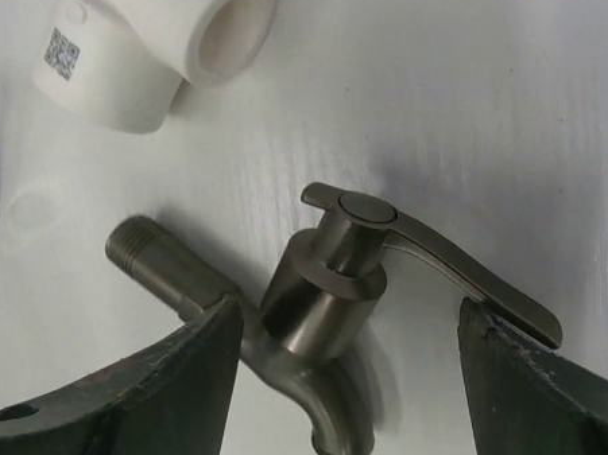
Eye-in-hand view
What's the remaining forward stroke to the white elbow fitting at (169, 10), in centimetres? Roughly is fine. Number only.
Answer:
5
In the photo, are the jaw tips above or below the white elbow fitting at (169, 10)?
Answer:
below
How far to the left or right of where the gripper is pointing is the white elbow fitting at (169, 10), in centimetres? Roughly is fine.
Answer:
left by 4
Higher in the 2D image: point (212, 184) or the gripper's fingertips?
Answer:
point (212, 184)
